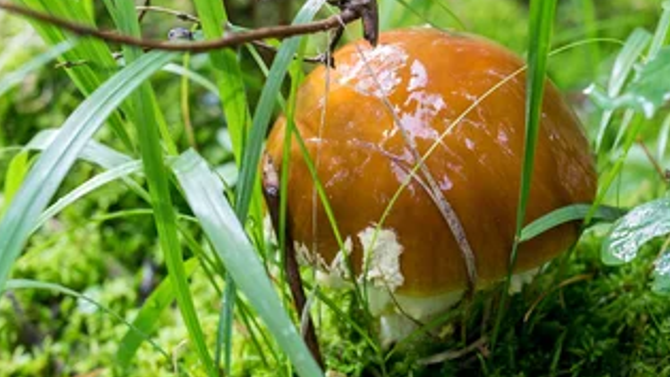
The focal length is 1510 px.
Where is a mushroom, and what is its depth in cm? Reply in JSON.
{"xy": [426, 173], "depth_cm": 38.0}
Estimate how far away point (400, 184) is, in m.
0.381
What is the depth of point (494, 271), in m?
0.390
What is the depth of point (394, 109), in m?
0.387
